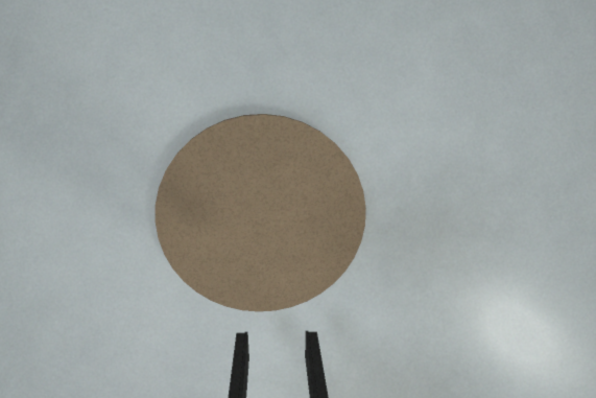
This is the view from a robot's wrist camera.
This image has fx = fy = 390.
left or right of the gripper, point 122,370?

Left.

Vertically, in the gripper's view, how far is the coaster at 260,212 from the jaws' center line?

4.0 cm up.

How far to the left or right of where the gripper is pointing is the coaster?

0.7 cm left.

